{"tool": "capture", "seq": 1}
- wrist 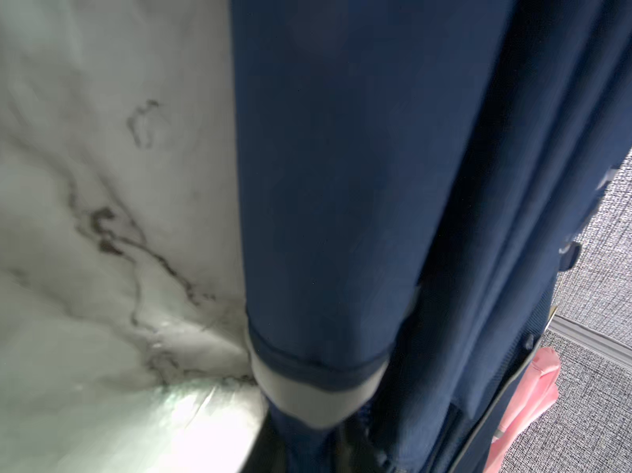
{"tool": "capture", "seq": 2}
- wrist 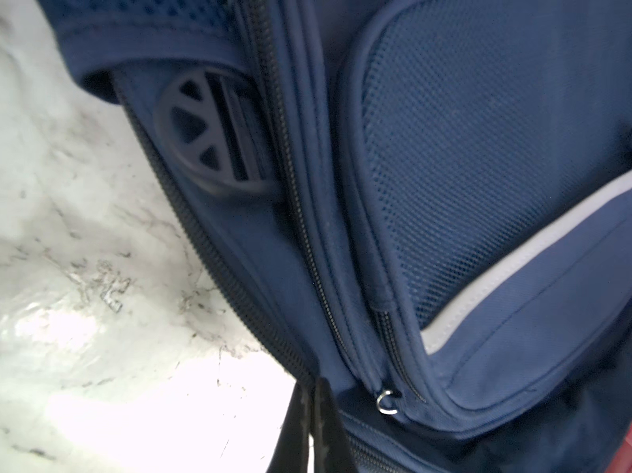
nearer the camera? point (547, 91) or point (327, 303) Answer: point (327, 303)
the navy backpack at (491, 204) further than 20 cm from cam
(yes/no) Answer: no
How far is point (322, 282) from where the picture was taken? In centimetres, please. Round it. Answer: 9 cm
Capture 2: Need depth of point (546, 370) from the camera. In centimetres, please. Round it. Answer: 14 cm
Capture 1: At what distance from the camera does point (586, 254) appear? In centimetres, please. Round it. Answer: 55 cm
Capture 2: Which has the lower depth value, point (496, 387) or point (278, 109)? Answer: point (278, 109)
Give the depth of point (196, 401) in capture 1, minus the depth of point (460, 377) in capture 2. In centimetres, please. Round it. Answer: -4 cm
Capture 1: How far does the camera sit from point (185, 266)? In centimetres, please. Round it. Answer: 6 cm
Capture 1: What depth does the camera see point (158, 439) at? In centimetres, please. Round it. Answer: 7 cm
